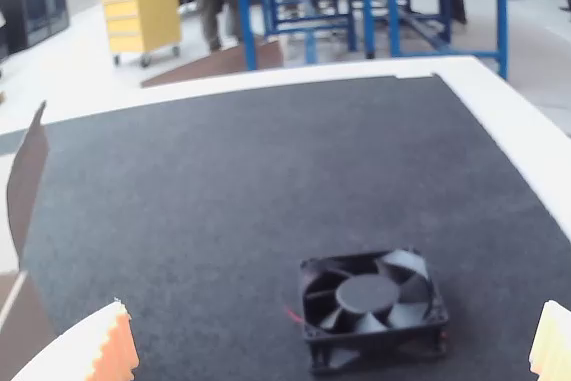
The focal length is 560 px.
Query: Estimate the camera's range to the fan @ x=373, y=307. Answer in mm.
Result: 363 millimetres
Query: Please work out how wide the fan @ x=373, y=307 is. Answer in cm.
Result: 9.2 centimetres
